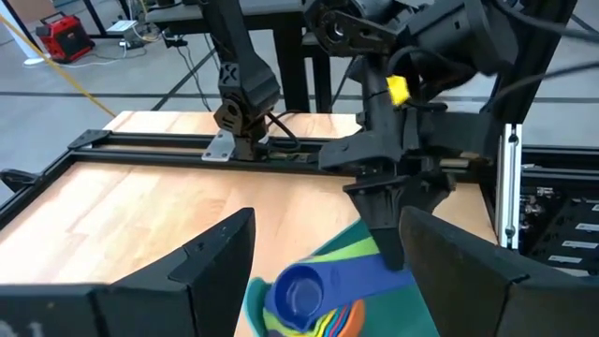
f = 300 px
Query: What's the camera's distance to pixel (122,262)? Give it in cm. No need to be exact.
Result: 40 centimetres
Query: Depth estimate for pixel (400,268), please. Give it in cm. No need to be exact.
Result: 24 centimetres
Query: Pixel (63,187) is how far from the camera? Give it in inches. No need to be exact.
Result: 21 inches
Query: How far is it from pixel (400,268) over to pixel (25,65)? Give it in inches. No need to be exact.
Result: 192 inches
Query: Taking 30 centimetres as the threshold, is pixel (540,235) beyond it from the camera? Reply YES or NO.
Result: YES
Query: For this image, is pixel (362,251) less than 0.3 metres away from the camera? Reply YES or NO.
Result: YES
